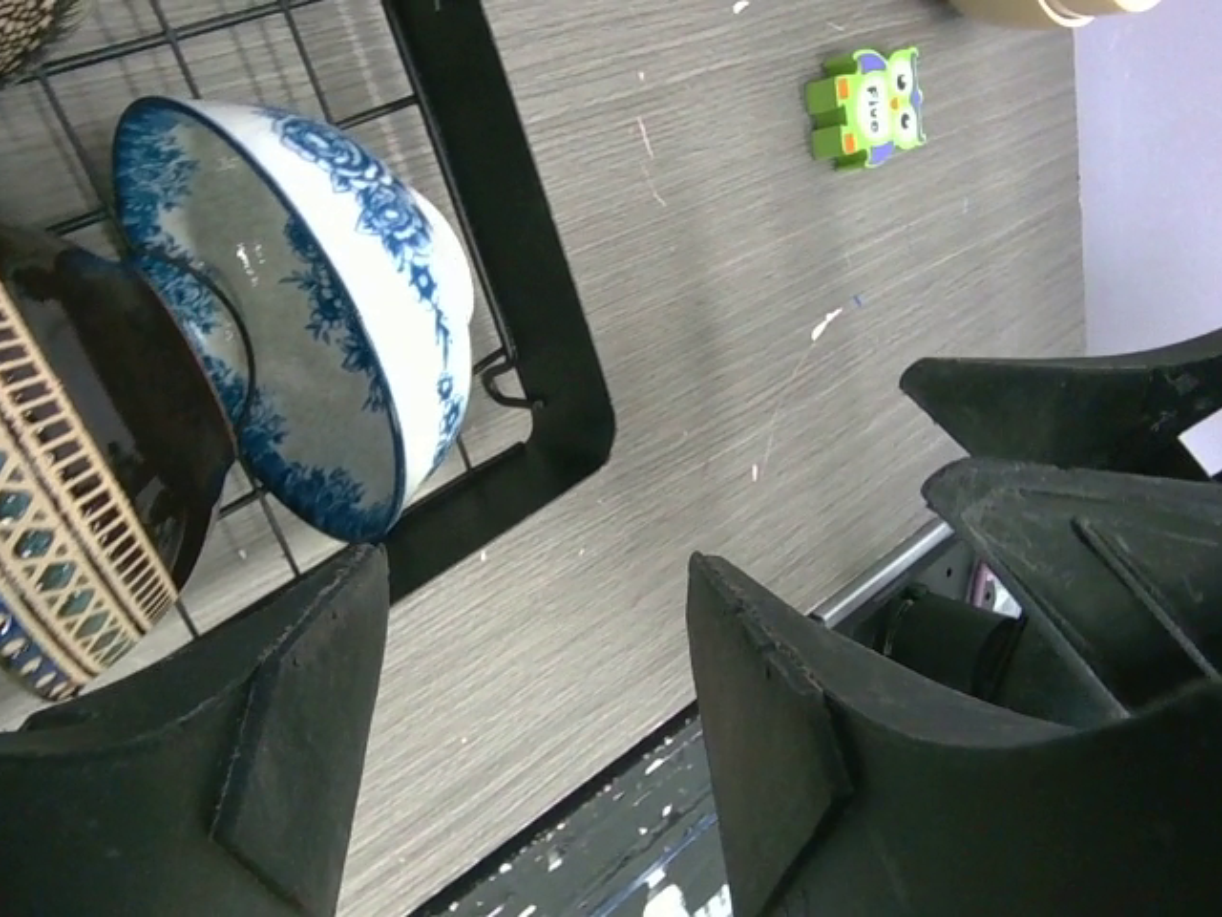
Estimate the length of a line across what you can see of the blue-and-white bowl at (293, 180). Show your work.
Physical span ~ 9.0 cm
Edges: (219, 104), (423, 482)
Span in pixels = sqrt((423 - 219)**2 + (482 - 104)**2) = 430 px
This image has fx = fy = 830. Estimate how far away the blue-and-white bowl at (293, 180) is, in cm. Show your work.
Depth = focal length * physical span / span in pixels = 830 * 9.0 / 430 = 17.4 cm
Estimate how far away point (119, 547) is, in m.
0.157
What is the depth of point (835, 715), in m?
0.074
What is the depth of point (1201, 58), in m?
0.499
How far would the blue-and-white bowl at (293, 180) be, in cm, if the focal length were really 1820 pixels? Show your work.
Depth = focal length * physical span / span in pixels = 1820 * 9.0 / 430 = 38.1 cm
